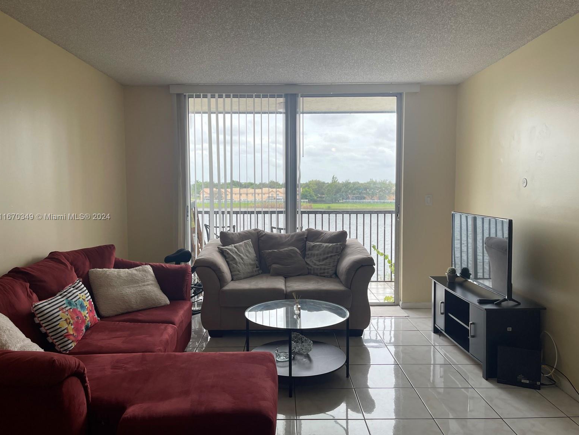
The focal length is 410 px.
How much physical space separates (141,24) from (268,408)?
2.57 m

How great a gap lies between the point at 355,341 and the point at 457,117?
2.78 meters

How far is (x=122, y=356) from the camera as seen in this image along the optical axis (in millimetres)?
2350

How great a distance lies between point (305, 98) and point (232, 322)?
290 centimetres

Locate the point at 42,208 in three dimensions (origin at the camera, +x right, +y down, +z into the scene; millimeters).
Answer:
(-1868, -70, 3126)

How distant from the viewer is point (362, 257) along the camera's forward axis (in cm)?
380

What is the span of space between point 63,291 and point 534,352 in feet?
10.5

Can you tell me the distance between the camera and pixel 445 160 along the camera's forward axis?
4.78 m

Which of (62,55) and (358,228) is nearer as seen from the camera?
(62,55)

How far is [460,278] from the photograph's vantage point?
3.94 m

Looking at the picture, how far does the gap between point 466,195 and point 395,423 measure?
282 cm

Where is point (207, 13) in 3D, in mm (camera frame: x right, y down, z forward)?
(-533, -1326, 2689)

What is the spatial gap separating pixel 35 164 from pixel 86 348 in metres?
1.45

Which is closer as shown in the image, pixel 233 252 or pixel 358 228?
pixel 233 252

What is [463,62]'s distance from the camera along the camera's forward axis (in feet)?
12.4

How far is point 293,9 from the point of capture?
8.57 ft

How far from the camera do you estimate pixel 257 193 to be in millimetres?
4867

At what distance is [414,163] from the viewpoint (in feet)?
15.6

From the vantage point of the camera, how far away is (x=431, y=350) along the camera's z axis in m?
3.56

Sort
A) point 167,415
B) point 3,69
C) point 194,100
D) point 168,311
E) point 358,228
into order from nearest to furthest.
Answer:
point 167,415 < point 3,69 < point 168,311 < point 194,100 < point 358,228

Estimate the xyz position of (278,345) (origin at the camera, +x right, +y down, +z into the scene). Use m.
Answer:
(-0.09, 1.05, 3.41)

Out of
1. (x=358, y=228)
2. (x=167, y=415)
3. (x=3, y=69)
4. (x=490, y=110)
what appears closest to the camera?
(x=167, y=415)

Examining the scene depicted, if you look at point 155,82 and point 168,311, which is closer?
point 168,311
